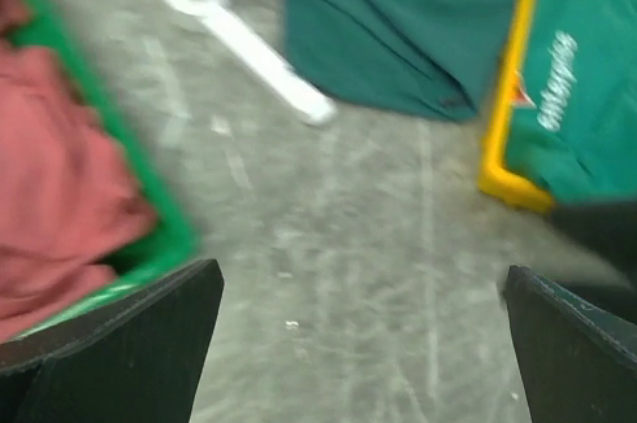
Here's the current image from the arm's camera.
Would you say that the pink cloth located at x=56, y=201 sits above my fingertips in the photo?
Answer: Yes.
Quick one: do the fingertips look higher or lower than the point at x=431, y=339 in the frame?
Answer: Higher.
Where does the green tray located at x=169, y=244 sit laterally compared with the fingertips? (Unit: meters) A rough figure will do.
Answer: Left 0.18 meters.
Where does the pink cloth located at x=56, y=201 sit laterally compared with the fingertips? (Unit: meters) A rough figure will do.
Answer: Left 0.26 meters.
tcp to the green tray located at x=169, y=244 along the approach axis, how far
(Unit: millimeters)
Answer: 168 millimeters.
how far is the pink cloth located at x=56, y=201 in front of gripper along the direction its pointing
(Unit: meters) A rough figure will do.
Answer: 0.18 meters.
